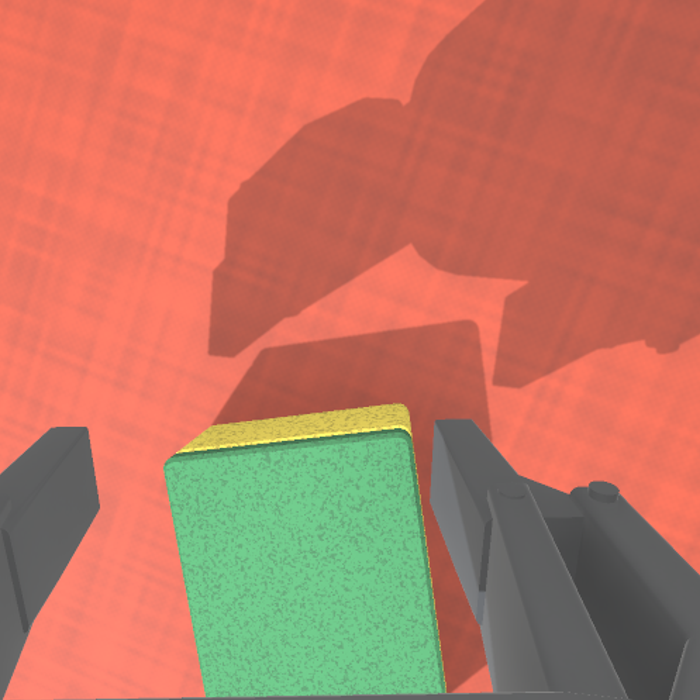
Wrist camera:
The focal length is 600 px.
- From the wrist cam's point of view, where is point (662, 306) relative to the gripper's aim, horizontally and vertically? In centimeters, please. Round it.
- Right 10 centimeters, up 3 centimeters
- How far are the fingers' ends from the sponge? In centimeters, please. Round it.
- 3 centimeters
- does the gripper need to shift left to line up with point (357, 409)
- Nope
- How far to go forward till I'm level with point (662, 306)? In centimeters, please. Round it.
- 3 centimeters
